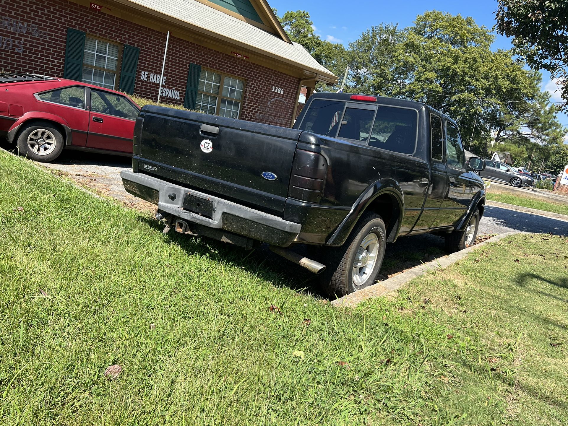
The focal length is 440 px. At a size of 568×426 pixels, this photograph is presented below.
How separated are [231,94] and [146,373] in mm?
14108

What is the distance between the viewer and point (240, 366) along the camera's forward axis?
2600 millimetres

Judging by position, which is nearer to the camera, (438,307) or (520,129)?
(438,307)

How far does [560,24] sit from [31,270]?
11.2 m

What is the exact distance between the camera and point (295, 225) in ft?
11.1

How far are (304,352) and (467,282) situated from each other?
3041 millimetres

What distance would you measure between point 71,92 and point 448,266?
6.70 meters

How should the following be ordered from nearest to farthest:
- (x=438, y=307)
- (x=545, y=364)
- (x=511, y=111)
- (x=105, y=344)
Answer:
(x=105, y=344) < (x=545, y=364) < (x=438, y=307) < (x=511, y=111)

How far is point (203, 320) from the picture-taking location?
3021mm

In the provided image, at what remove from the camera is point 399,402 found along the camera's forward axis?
263 centimetres

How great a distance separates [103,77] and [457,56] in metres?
41.6

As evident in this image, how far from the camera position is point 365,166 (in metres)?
3.73

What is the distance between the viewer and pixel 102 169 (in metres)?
8.06

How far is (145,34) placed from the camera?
12.4 m

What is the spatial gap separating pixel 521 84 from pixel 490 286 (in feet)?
157

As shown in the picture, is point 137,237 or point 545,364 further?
point 137,237

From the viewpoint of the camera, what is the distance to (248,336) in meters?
2.96

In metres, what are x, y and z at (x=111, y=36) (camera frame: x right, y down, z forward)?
(-4.57, -4.68, 11.75)

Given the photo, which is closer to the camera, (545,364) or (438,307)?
(545,364)

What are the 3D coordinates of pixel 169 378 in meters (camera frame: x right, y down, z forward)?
(-0.61, 0.89, 2.38)

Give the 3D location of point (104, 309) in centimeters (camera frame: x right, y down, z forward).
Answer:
(-119, 64, 292)

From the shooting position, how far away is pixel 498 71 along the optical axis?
44312mm

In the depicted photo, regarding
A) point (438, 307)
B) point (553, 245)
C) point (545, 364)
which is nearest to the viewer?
point (545, 364)
